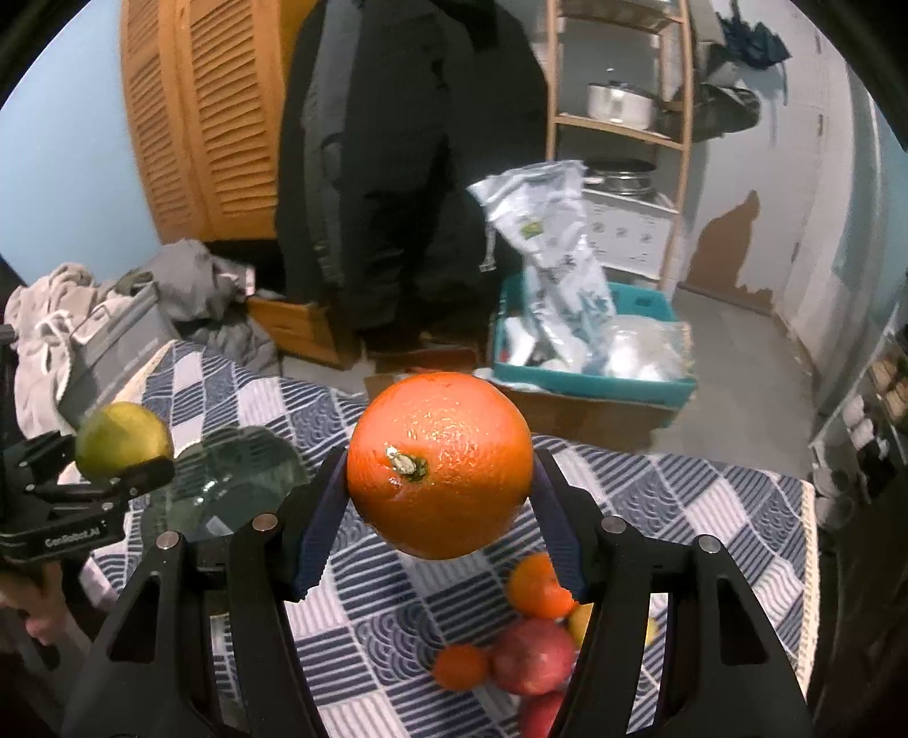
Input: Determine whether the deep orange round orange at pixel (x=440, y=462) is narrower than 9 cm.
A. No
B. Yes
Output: B
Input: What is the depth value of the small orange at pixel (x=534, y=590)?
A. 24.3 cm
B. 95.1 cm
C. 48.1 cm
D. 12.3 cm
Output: A
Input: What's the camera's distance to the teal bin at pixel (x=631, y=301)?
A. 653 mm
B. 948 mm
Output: A
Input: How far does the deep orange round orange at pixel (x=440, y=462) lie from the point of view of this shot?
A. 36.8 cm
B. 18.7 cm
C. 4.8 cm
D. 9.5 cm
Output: D
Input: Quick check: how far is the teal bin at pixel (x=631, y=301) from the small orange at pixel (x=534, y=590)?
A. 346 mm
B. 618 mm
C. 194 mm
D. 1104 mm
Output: B
